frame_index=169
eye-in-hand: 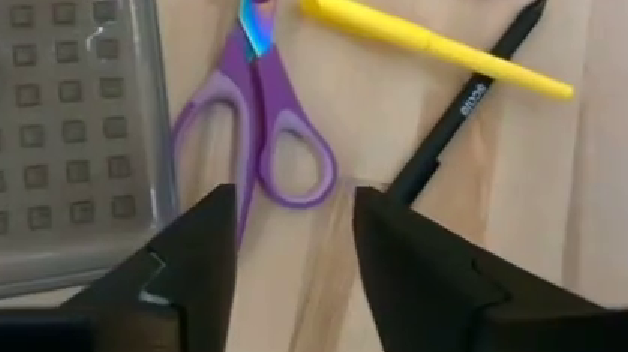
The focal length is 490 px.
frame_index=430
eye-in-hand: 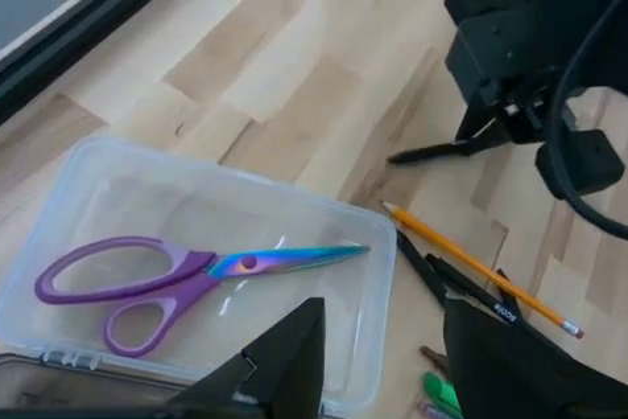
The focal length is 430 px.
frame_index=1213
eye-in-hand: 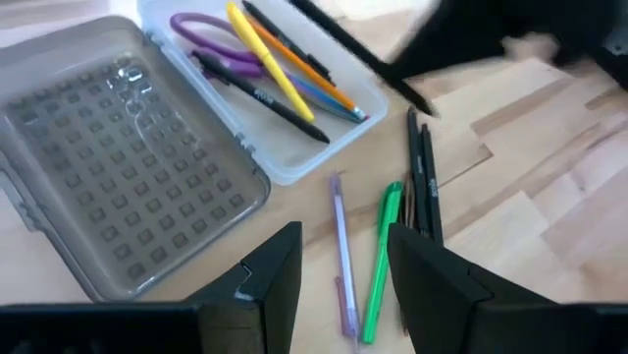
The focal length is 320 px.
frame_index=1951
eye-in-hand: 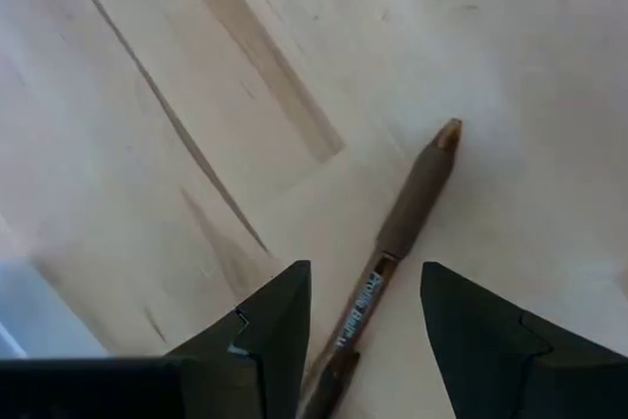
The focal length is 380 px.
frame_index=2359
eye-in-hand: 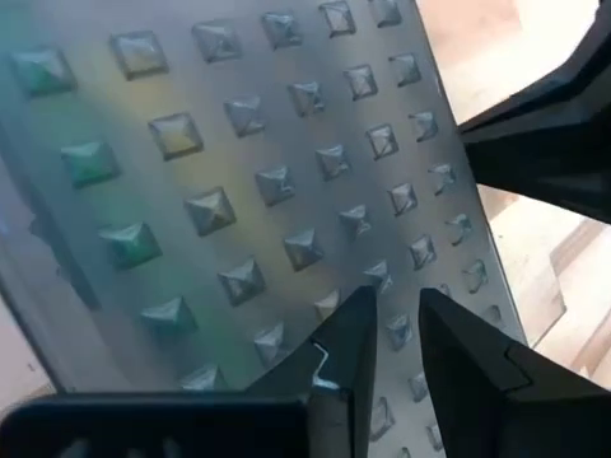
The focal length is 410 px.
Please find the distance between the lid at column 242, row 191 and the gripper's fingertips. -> 5.3 cm.
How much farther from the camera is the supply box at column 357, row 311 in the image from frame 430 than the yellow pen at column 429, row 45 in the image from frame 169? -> 8.5 cm.
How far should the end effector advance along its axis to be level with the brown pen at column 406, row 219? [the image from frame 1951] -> 1.9 cm.
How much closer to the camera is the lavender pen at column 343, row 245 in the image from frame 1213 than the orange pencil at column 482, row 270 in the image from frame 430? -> 8.0 cm.
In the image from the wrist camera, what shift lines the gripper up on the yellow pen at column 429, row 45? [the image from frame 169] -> Right: 7.1 cm, then up: 1.2 cm.
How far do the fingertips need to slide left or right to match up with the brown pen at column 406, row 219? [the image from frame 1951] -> Right: 1.4 cm.
